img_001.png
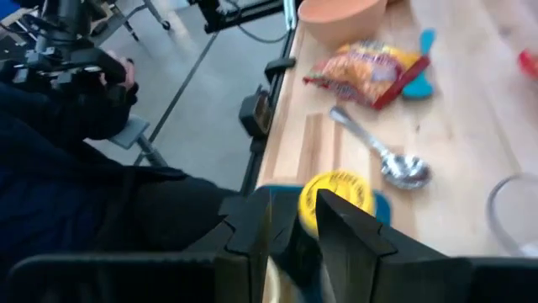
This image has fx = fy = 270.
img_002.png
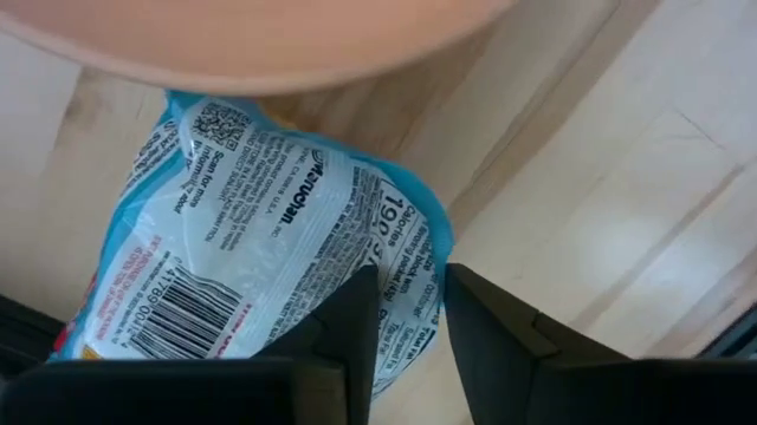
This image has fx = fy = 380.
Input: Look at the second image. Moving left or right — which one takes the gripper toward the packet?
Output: Left.
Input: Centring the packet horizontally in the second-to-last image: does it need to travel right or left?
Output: Left.
